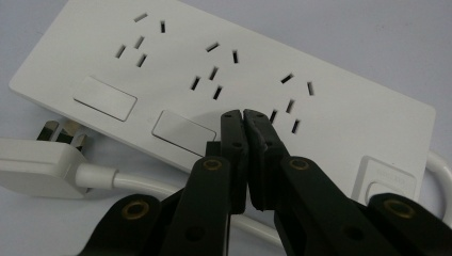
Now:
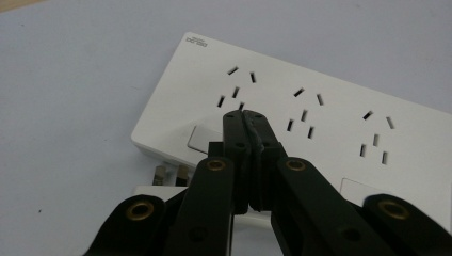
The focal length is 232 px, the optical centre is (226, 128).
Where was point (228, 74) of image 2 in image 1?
[134, 21]
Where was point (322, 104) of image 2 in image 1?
[237, 62]
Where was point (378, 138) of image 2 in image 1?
[294, 104]
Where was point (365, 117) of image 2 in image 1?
[283, 81]
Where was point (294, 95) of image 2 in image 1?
[207, 50]
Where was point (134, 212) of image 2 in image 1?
on the gripper
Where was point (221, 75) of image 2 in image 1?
[125, 21]
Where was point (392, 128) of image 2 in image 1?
[311, 94]
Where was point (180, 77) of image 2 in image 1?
[78, 20]
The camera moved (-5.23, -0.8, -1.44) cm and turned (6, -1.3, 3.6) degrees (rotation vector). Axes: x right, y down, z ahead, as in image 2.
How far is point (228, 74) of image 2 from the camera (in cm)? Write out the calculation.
Match in image 1: (134, 21)
Lens distortion: small
With the camera's turn undone = (134, 21) rotated by (-6, 1.3, -3.6) degrees = (138, 55)
Parallax in x = 138 - 228 = -90 px
Pixels from centre = 138 - 226 = -88 px
Depth = (focal length * move right - pixels from centre * move ahead) / parallax = (232 * (-5.23) - (-88) * (-1.44)) / (-90) = (-1213.36 - 126.72) / (-90) = -1340.08 / (-90) = 14.9 cm
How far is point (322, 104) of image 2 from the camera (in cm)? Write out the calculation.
Match in image 1: (237, 62)
Lens distortion: small
With the camera's turn undone = (237, 62) rotated by (-6, 1.3, -3.6) degrees = (239, 87)
Parallax in x = 239 - 322 = -83 px
Pixels from centre = 239 - 226 = 13 px
Depth = (focal length * move right - pixels from centre * move ahead) / parallax = (232 * (-5.23) - 13 * (-1.44)) / (-83) = (-1213.36 - (-18.72)) / (-83) = -1194.64 / (-83) = 14.4 cm
